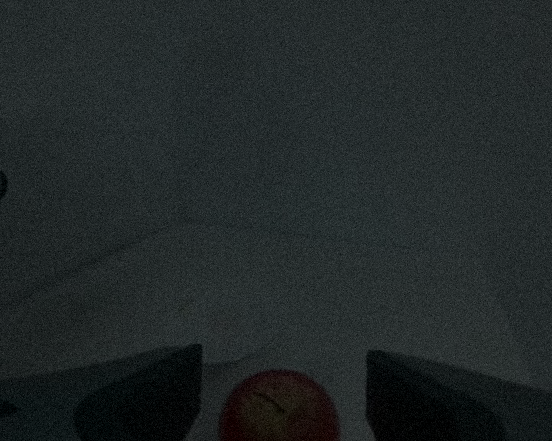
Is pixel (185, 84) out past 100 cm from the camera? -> No
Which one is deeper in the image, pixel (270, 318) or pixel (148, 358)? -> Pixel (270, 318)
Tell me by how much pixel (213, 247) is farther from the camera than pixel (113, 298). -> 16.3 cm
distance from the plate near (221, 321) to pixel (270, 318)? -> 6.4 cm
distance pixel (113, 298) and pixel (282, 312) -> 30.2 cm
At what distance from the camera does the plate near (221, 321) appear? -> 28.0 cm
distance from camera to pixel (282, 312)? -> 30.4 cm
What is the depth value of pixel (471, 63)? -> 28.3 cm
